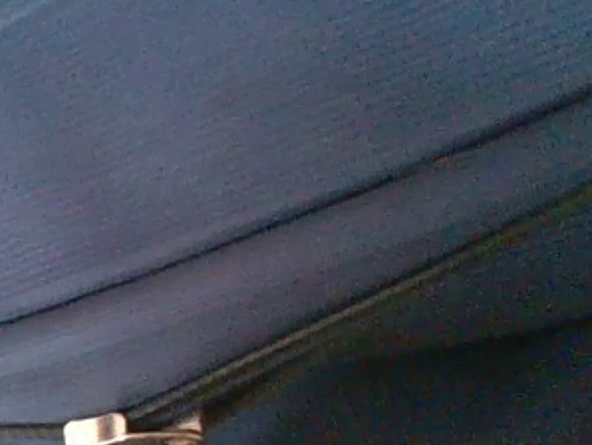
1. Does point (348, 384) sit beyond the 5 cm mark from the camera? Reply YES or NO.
YES.
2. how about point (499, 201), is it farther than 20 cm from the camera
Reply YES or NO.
NO.
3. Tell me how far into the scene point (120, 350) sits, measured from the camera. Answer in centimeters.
10.1
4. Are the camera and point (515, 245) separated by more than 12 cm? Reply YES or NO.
NO.
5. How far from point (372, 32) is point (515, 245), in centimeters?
2.9
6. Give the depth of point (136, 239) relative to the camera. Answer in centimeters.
9.8
